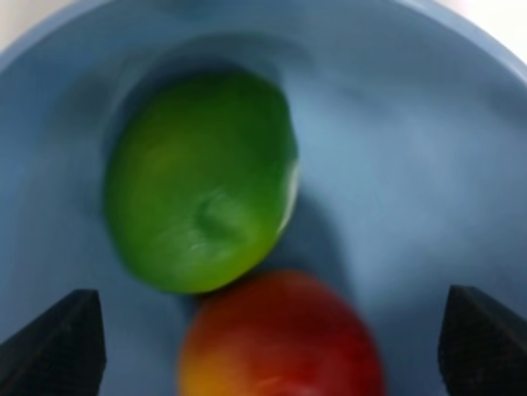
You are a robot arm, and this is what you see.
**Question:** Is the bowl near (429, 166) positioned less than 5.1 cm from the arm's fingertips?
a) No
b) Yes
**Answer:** a) No

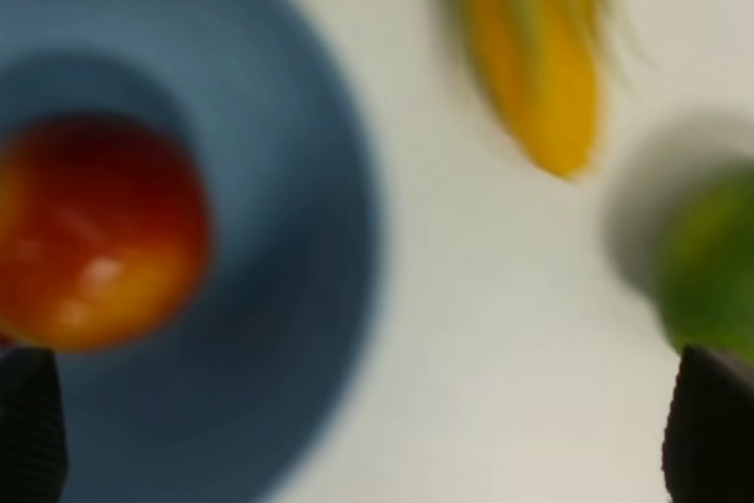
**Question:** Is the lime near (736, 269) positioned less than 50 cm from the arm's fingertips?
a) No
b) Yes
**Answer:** b) Yes

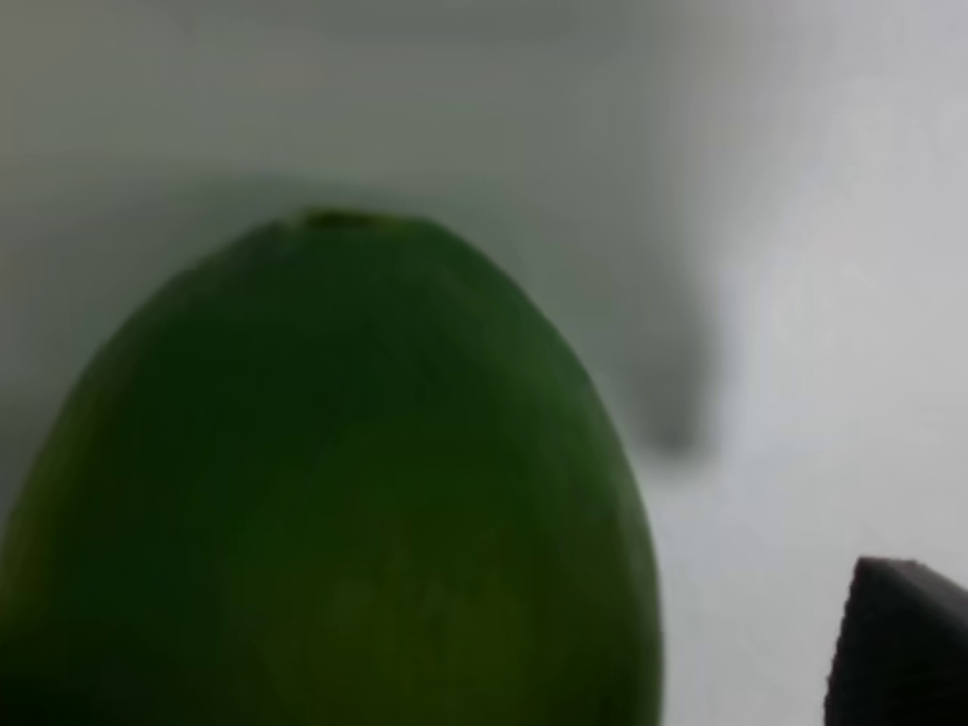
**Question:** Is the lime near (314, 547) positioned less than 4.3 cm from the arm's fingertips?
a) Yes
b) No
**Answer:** a) Yes

